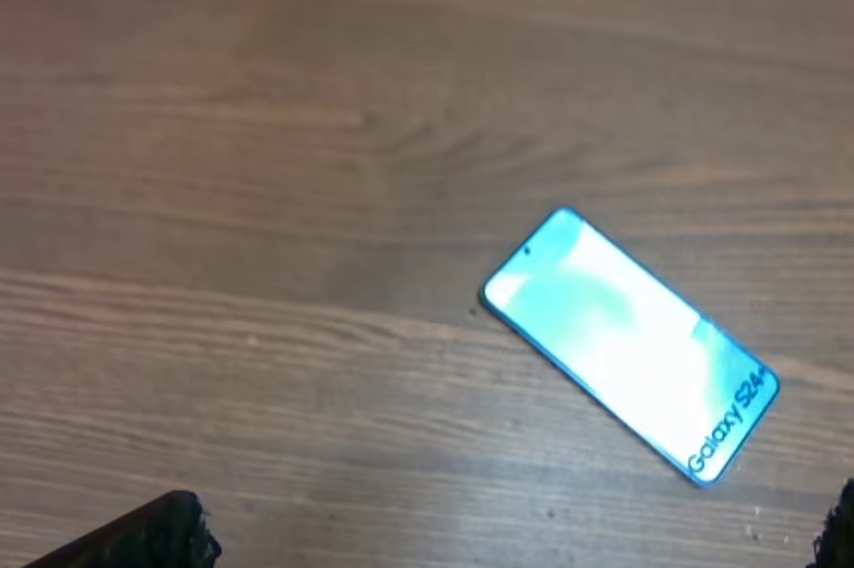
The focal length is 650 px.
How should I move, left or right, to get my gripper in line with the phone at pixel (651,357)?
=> right
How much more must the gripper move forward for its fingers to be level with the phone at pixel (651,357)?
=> ~226 mm
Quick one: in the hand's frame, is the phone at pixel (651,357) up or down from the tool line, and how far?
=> down: 108 mm
